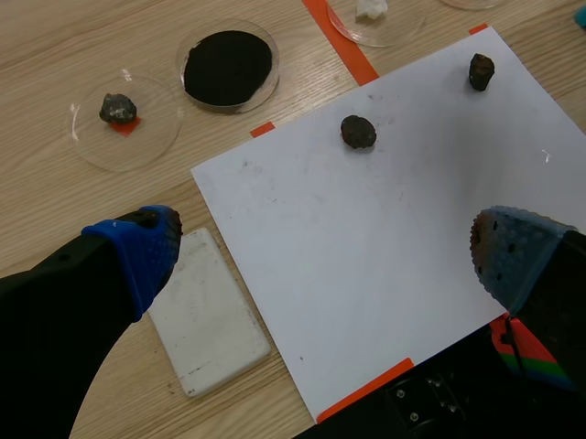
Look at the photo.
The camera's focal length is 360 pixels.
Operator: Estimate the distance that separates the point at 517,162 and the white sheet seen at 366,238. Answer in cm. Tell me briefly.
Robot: They're about 13.9 cm apart.
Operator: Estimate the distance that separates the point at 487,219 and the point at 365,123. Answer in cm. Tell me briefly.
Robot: They're about 19.9 cm apart.
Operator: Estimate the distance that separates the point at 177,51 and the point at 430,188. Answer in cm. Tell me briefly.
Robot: They're about 25.0 cm apart.
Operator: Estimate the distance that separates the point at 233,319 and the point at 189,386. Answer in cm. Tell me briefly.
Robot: They're about 4.9 cm apart.
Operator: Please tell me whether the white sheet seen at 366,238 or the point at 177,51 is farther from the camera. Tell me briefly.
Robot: The point at 177,51 is farther.
